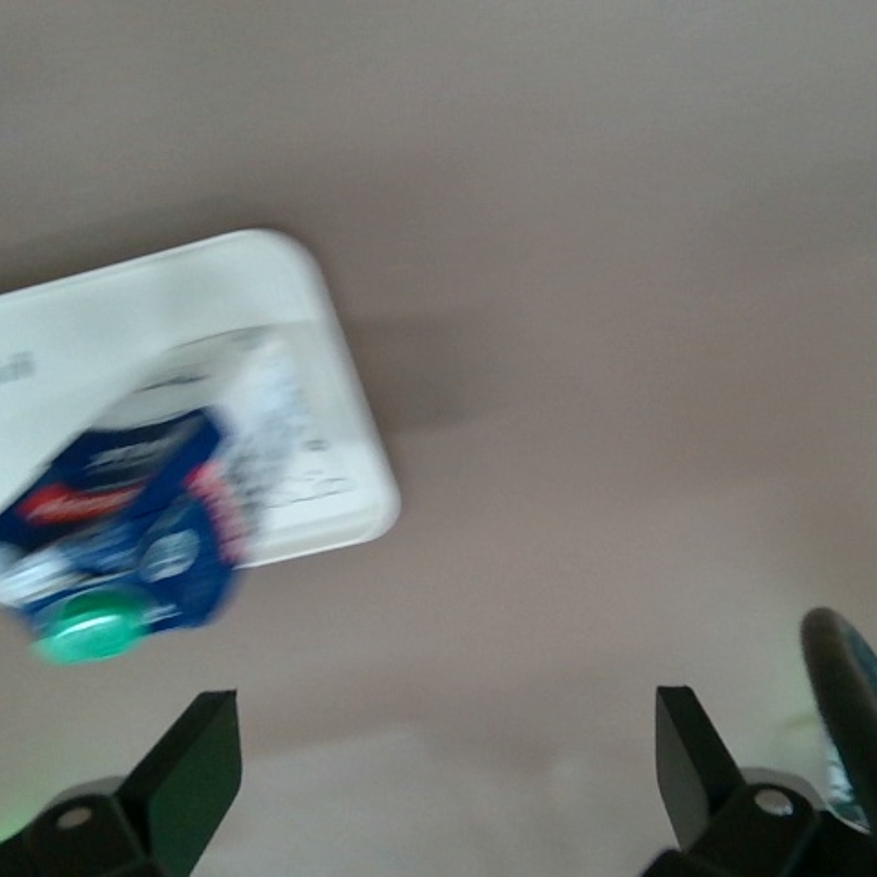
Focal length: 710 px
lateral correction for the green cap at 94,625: left
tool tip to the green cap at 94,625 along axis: 96 millimetres
